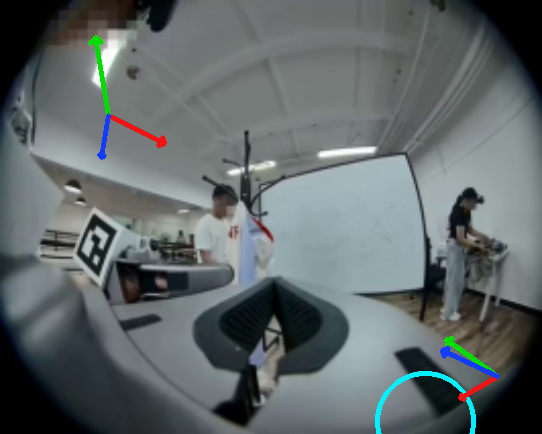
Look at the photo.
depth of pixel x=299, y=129 2.63 metres
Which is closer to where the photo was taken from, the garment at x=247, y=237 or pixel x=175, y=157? the garment at x=247, y=237
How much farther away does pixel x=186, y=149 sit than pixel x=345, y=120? 0.71 metres
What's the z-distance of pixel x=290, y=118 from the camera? 2.36 metres
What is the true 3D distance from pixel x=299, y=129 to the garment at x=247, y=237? 3.10 metres
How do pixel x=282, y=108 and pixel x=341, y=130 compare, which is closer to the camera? pixel x=282, y=108
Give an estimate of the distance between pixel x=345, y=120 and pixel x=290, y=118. 1.23 metres
